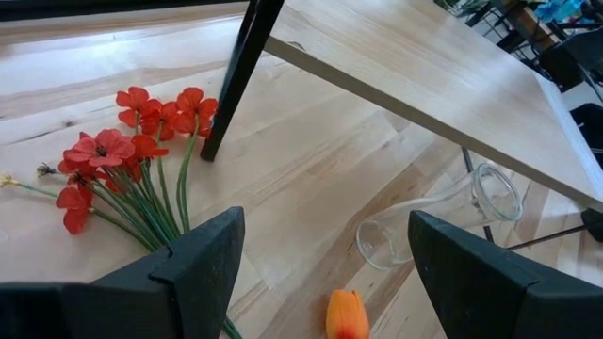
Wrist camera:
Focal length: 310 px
**Question:** How far off is the orange flower near (135, 100) from the hand's fingertips, in cm?
**Answer:** Around 23.1 cm

**Question:** Along the gripper's pointing direction, would the orange tulip lie beyond a 20 cm advance? (yes/no)
**Answer:** No

**Question:** Please say if the orange tulip is on the left or right of the tool.
**Answer:** Right

**Question:** Is the gripper currently to the right of the vase near (480, 201), so that it must move left? (yes/no)
**Answer:** No

**Question:** how far in front of the tool tip is the vase near (480, 201), along the approach
Give it in cm.
**Answer:** Around 11.6 cm

**Question:** quick one: wrist camera frame, up or down for the fingers to point at the orange tulip
**Answer:** Down

